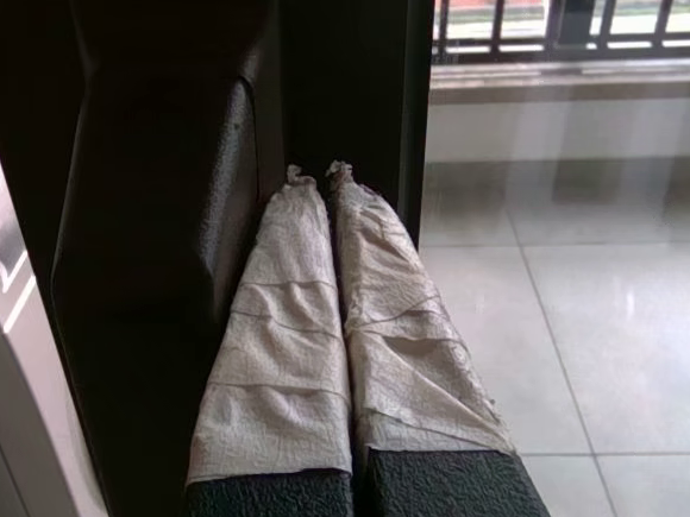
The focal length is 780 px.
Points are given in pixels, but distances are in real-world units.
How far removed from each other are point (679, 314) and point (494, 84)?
2.324 ft

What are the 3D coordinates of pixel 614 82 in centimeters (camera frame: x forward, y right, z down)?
(209.2, 68.5, -45.7)

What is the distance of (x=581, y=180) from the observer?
2.20 meters

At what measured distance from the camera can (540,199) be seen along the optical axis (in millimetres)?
2139

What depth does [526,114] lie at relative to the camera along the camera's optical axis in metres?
2.08

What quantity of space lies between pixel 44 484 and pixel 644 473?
46.35 inches

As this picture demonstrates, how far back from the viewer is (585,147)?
2.15 metres

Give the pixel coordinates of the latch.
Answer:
(154, 285)

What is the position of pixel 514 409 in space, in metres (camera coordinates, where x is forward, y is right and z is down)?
(1.609, 0.331, 0.302)

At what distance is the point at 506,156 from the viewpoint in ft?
7.05

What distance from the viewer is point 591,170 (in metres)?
2.20

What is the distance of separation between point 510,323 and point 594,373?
204mm

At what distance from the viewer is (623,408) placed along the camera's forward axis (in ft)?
5.35

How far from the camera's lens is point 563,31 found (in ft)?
6.71
